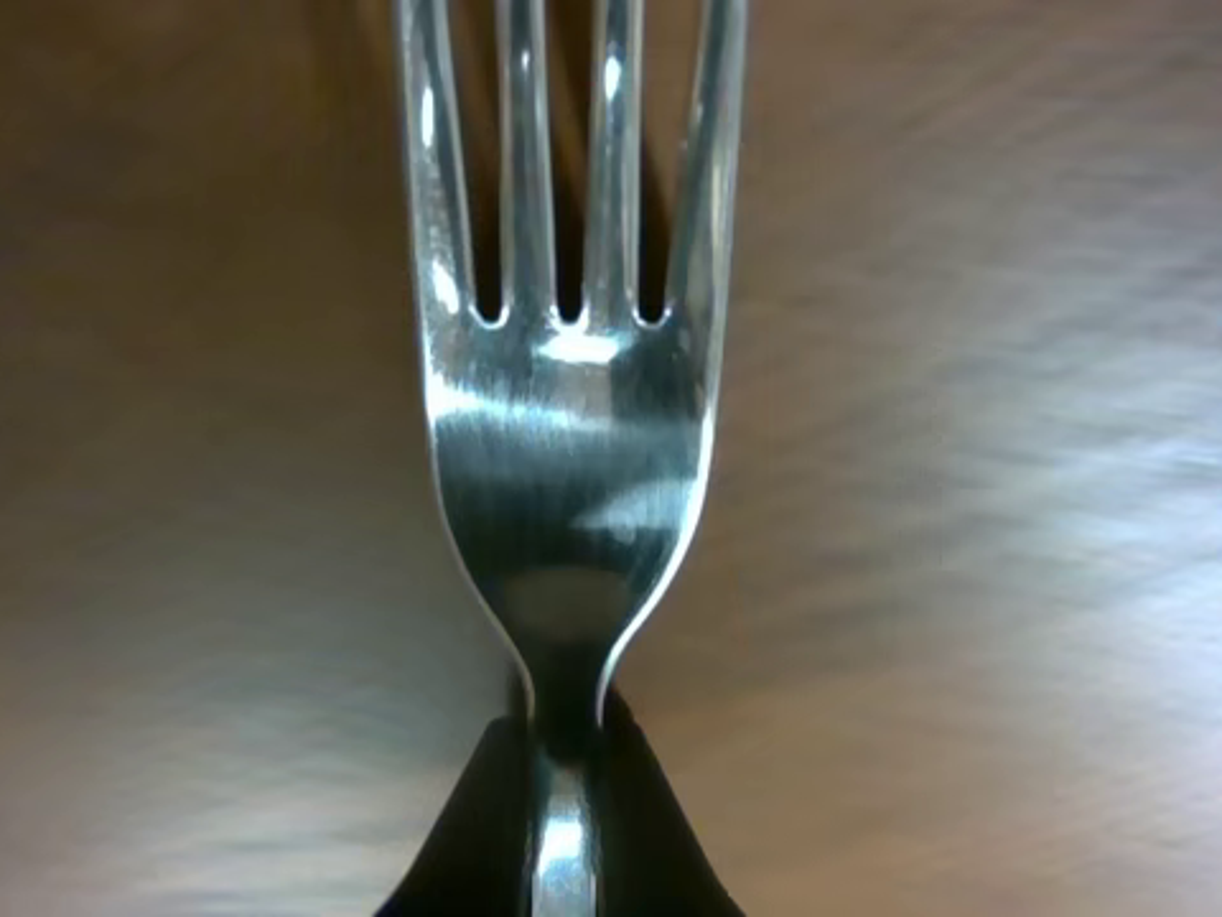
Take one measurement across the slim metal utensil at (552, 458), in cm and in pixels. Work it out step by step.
Real span ~ 2.5 cm
Opposite edges: (434, 458), (709, 458)
Span in the image = 709 - 434 = 275 px
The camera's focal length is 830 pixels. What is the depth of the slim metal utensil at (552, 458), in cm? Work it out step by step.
Distance from the camera = focal length * real span / span in the image = 830 * 2.5 / 275 = 7.5 cm
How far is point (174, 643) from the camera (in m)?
0.098
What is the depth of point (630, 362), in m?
0.070
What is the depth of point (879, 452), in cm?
7.7
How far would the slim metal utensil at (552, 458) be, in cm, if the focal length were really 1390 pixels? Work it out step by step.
Distance from the camera = focal length * real span / span in the image = 1390 * 2.5 / 275 = 12.6 cm
